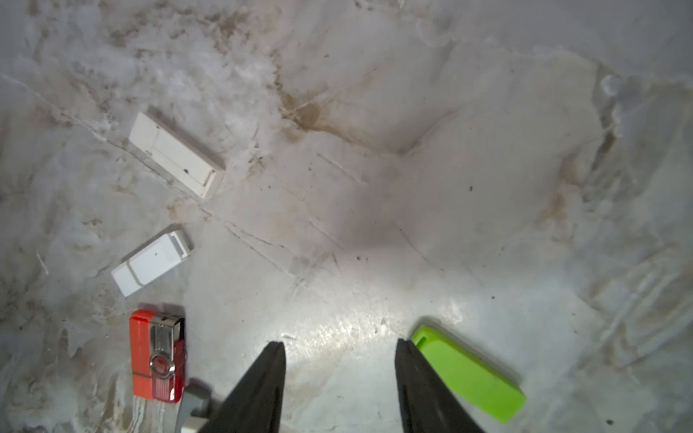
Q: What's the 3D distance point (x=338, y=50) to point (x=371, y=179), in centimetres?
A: About 6.1 centimetres
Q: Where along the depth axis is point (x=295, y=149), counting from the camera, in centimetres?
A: About 13.0 centimetres
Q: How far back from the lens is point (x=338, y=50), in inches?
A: About 4.7 inches
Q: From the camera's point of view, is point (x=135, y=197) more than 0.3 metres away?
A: No
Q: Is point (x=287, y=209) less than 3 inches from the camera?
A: No
